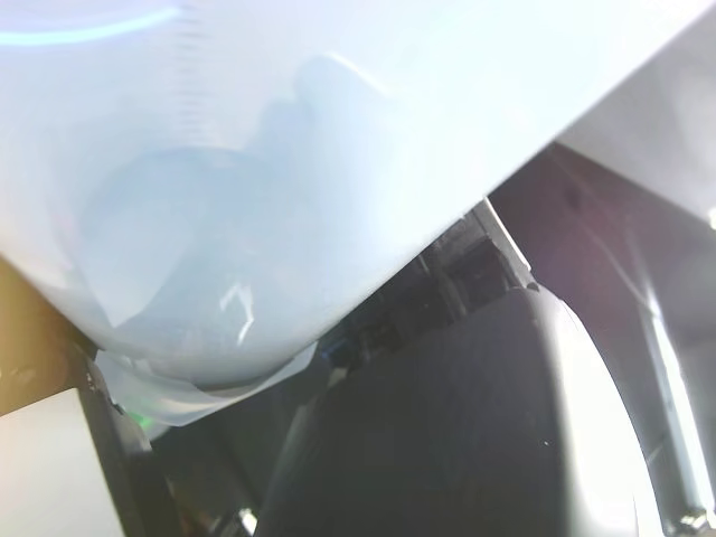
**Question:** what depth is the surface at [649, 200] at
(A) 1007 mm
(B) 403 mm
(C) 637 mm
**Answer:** B

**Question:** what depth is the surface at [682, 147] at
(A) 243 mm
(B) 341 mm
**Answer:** B

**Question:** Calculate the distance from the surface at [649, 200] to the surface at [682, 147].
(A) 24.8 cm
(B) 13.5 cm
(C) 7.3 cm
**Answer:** C

